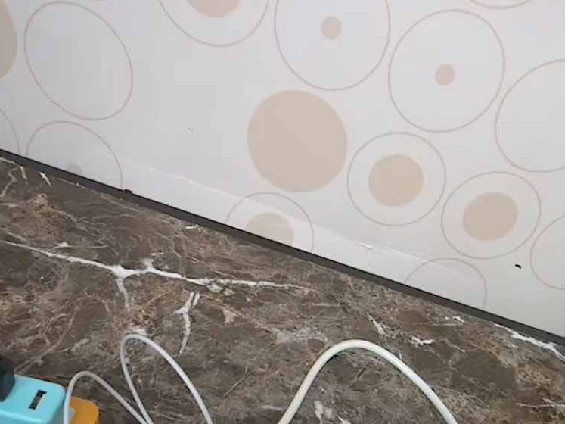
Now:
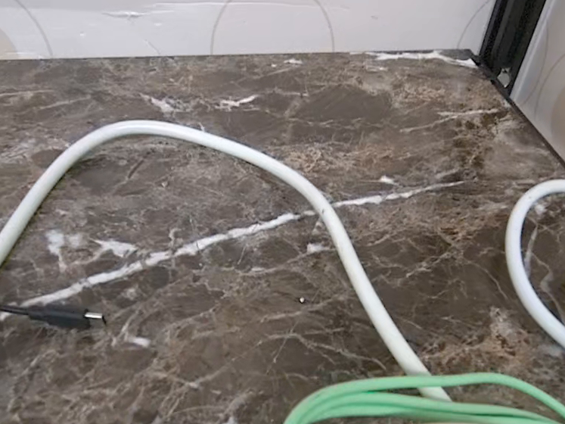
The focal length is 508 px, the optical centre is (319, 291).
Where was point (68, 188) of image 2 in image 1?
[326, 373]
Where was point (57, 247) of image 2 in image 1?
[319, 414]
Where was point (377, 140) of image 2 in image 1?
[501, 405]
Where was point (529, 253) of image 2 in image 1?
out of view
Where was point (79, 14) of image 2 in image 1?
[339, 236]
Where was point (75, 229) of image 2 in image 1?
[328, 405]
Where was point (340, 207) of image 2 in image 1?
out of view
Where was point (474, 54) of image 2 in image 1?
out of view
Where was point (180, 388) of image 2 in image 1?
out of view
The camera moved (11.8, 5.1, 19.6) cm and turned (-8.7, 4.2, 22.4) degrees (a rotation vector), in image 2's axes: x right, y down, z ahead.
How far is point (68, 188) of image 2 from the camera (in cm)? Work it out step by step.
Match in image 1: (326, 373)
Lens distortion: small, but non-square pixels can throw off triangulation
Estimated depth ≈ 26.9 cm
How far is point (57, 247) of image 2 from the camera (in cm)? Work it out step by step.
Match in image 1: (319, 414)
Lens distortion: small, but non-square pixels can throw off triangulation
Estimated depth ≈ 24.1 cm
